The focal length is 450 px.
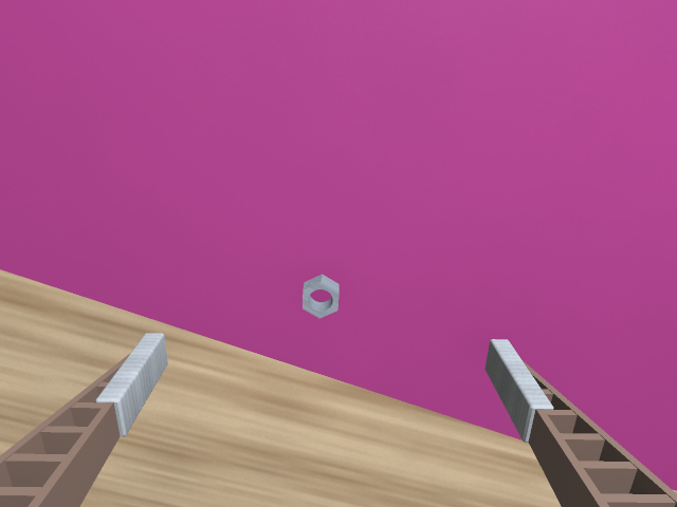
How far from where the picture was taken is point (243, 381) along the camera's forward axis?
13.7 centimetres

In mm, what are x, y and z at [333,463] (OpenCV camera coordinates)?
(-2, 70, 150)

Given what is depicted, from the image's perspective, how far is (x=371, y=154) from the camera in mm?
111

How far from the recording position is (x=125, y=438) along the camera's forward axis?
14.6 centimetres

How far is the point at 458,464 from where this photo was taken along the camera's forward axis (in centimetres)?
15.0

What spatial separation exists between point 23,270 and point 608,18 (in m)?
0.158

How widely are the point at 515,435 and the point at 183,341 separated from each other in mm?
108

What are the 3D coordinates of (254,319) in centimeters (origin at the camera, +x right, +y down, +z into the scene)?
(-2.4, 1.9, 12.9)

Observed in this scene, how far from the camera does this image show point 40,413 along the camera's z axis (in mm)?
142

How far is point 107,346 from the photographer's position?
0.435 ft

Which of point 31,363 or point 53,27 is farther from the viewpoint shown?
point 31,363

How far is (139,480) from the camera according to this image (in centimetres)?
15.3

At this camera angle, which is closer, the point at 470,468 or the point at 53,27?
the point at 53,27

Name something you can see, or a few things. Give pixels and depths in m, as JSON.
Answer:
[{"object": "nut", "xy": [316, 305], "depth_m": 0.124}]

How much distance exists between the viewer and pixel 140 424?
0.471 feet

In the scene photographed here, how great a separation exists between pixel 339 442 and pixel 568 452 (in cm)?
7.7

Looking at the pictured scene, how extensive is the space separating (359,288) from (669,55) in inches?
3.60
